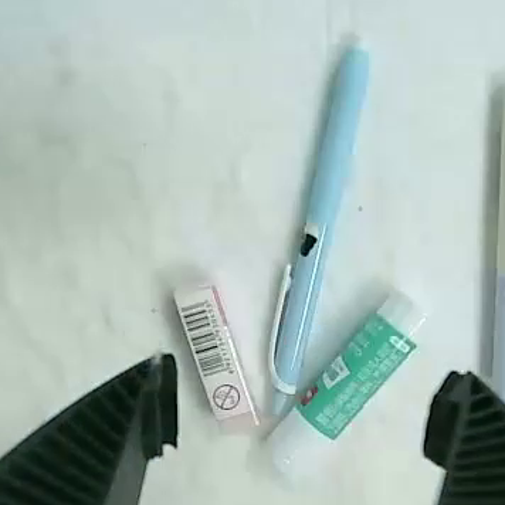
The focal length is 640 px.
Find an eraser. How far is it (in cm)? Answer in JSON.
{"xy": [214, 355], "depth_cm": 25.2}
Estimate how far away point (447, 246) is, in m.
0.245
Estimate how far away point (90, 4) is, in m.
0.235
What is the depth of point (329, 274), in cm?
24.9
